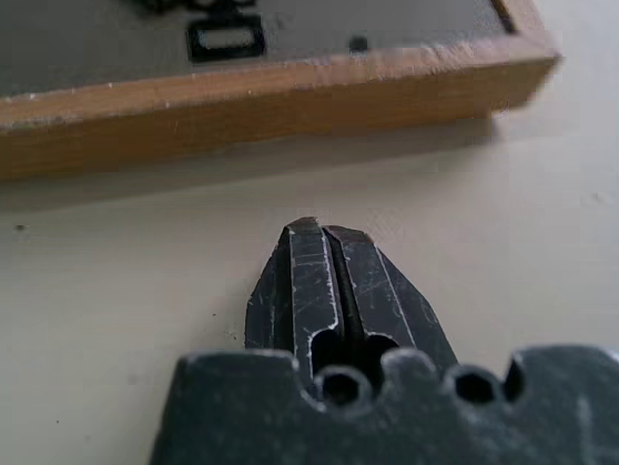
**which of the spot at <337, 395> and the spot at <71, 283> does the camera see from farther away**
spot at <71, 283>

**How far from the camera would you say the spot at <243, 172> is (centimetres)?**
12.4

**Give me the range from the camera to the spot at <453, 297>. Measure in centimetres.**
11.2

**Looking at this photo, what's the depth of the spot at <371, 36> (centimetres)?**
12.1

